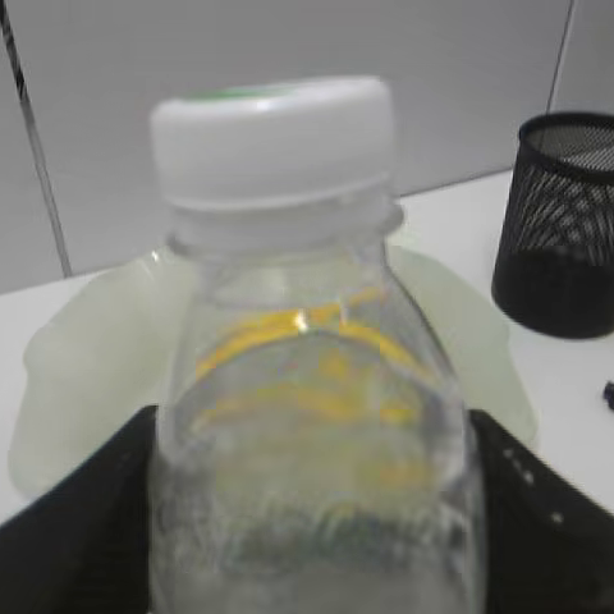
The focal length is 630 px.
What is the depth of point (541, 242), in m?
0.339
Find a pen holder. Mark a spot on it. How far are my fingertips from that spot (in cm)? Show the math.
Where the fingertips would meet: at (312, 470), depth ≈ 12.0 cm
Pen holder: at (595, 173), depth ≈ 30.6 cm
Ahead = object depth - fingertip depth = 30.6 - 12.0 = 18.6 cm
Right of the fingertips ≈ 14.1 cm
Down from the fingertips ≈ -8.9 cm
Total distance = √(ahead² + right² + down²) = √(18.6² + 14.1² + (-8.9)²) = 25.0 cm
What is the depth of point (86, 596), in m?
0.074
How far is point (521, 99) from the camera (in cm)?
50.7
